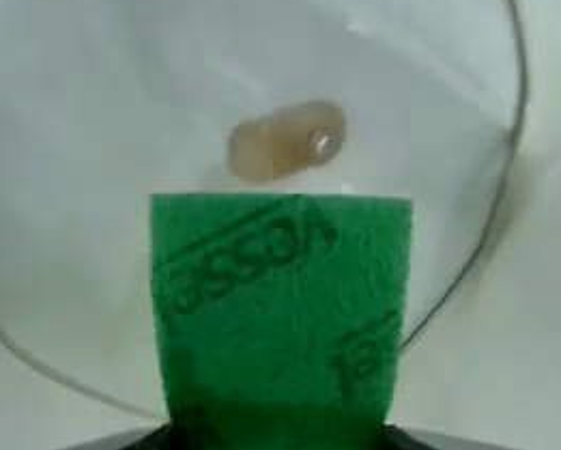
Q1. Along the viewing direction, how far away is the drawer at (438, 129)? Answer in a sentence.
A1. I don't see any drawer in this image.

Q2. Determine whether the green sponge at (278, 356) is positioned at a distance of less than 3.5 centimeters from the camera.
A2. no

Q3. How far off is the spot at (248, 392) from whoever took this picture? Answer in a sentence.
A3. Measured from the camera, the spot at (248, 392) is 6.7 centimeters away.

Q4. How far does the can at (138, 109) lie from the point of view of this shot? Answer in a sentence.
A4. I can't find the can in this picture.

